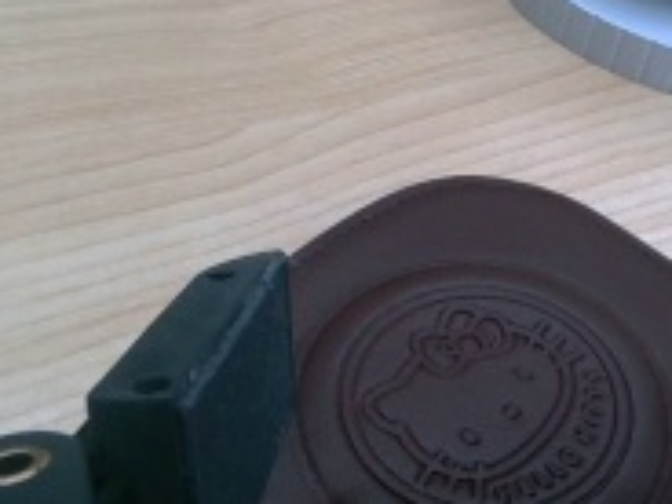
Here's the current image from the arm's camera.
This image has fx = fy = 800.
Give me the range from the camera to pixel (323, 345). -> 0.138 m
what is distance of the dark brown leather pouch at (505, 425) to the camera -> 0.125 m
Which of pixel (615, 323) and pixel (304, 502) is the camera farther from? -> pixel (615, 323)
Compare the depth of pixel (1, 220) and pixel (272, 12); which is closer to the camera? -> pixel (1, 220)
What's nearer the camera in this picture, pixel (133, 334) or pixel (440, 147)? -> pixel (133, 334)
